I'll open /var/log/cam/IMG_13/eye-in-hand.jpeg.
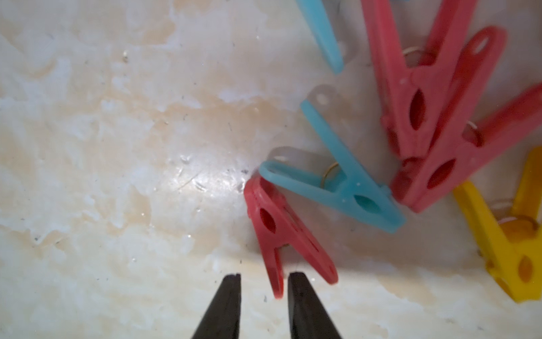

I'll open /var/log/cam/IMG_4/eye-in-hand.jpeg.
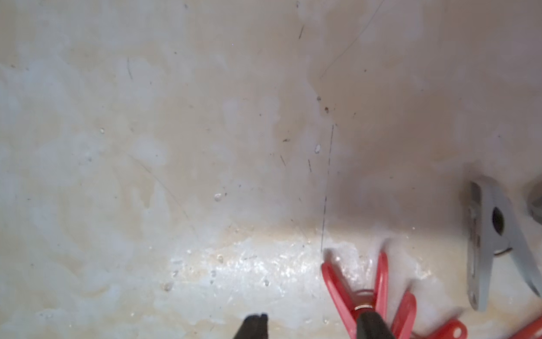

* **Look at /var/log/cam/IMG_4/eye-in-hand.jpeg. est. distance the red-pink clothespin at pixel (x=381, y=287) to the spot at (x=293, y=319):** 1.9 in
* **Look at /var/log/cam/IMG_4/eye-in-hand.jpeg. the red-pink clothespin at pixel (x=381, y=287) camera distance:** 5.2 in
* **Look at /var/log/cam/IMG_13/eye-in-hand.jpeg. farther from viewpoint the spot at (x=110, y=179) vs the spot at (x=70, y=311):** the spot at (x=70, y=311)
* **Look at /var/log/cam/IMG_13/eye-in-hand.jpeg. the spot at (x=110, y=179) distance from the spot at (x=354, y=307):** 5.4 in
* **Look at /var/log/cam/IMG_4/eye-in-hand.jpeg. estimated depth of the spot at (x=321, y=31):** 4.9 in
